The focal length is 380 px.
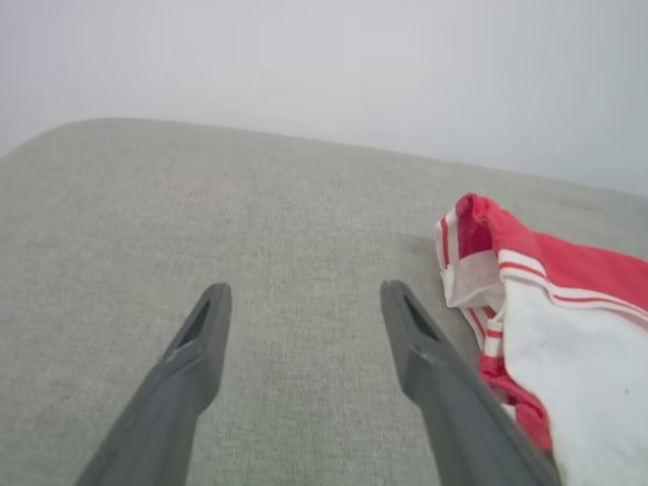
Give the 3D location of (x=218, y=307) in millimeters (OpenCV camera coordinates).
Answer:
(-25, 15, 90)

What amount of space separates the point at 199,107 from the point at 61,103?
0.744ft

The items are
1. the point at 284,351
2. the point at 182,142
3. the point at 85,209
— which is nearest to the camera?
the point at 284,351

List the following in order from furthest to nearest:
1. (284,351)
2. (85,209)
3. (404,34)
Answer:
(404,34), (85,209), (284,351)

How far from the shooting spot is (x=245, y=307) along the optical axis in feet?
0.736

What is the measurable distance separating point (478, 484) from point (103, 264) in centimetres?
24.7

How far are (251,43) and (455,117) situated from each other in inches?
13.78

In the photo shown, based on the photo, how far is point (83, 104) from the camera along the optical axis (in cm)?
59.3

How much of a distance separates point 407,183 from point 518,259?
190mm

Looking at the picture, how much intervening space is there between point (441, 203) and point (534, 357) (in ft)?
0.604

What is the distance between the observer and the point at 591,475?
17.1 centimetres

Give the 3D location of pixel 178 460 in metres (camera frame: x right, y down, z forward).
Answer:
(-0.026, 0.039, 0.066)

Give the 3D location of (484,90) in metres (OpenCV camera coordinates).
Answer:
(0.257, -0.246, 0.605)

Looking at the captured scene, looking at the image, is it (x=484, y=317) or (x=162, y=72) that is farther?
(x=162, y=72)

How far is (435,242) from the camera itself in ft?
0.981

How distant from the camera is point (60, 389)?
6.86 inches

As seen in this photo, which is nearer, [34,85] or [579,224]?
[579,224]

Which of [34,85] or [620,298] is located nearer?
[620,298]

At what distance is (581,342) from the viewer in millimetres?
203

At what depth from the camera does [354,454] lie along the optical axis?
0.174 meters

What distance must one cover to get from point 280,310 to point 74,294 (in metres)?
0.123

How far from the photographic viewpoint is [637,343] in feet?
0.688

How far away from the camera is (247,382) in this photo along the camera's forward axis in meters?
0.190
